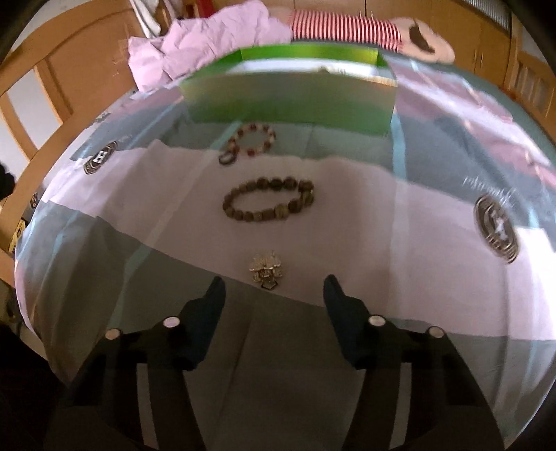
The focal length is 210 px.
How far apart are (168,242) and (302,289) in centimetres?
11.6

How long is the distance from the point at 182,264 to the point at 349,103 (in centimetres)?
22.4

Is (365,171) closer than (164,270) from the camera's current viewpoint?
No

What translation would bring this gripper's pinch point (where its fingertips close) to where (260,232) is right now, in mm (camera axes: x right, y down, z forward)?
(-12, -31, 31)

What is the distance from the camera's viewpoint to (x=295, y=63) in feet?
1.05

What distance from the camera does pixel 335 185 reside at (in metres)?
0.18

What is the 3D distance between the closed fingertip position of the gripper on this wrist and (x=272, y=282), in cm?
0.9

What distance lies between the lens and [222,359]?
11.2 centimetres

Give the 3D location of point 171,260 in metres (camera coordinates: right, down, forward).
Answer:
(-0.082, 0.028, 0.155)

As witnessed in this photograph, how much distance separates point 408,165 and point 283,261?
0.16 meters

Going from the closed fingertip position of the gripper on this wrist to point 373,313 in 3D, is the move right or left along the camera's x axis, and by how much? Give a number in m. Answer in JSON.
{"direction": "right", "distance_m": 0.061}

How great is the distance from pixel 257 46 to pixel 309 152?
29.9 cm

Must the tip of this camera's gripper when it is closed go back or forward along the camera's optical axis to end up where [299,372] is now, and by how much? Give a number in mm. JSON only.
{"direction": "back", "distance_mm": 26}

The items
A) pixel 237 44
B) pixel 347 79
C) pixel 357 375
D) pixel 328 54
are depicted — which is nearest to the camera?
pixel 357 375

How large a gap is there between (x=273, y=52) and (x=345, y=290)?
42.0cm

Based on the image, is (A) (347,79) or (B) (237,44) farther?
(B) (237,44)

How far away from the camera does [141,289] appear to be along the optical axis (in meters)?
0.14

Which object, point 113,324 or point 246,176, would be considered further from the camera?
point 246,176

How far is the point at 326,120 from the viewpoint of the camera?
222mm

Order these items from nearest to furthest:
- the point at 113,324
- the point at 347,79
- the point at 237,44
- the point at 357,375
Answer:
the point at 357,375 < the point at 113,324 < the point at 347,79 < the point at 237,44

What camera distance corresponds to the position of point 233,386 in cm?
10.1

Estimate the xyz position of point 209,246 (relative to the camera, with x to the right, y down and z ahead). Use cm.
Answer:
(-5.0, 1.6, 15.9)

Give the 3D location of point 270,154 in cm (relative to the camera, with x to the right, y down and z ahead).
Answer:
(-0.4, -7.2, 21.0)

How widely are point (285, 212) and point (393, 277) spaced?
0.09 meters

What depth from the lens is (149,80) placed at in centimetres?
43.3

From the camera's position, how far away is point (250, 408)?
0.09 m

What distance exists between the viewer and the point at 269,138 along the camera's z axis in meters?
0.22
